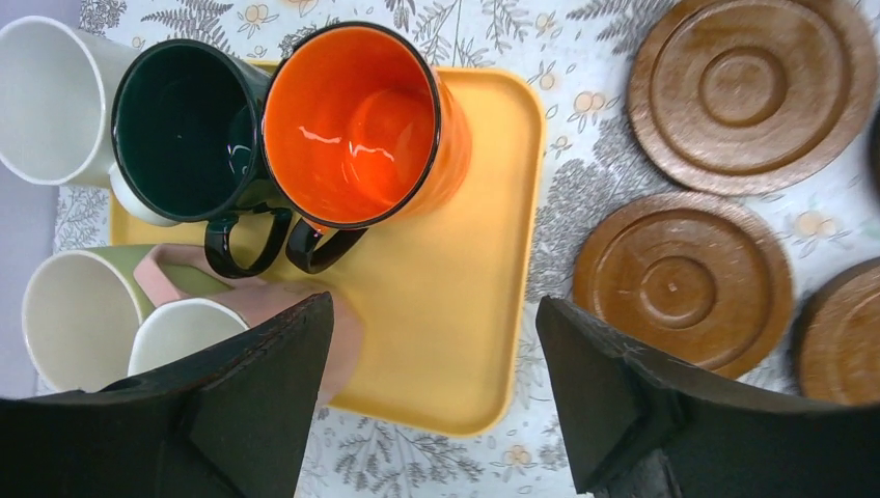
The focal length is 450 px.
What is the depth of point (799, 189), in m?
0.229
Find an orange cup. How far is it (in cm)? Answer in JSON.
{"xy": [364, 123], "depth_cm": 27.5}
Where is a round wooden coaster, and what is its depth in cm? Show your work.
Location: (683, 275)
Endpoints: (598, 226), (789, 322)
Span in pixels = √((789 - 598)² + (322 - 226)²) = 214 px
Real span ≈ 10.8 cm
Depth = focal length · real span / span in pixels = 450 · 10.8 / 214 = 22.7 cm
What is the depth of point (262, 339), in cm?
10.0
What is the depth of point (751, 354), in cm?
23.2
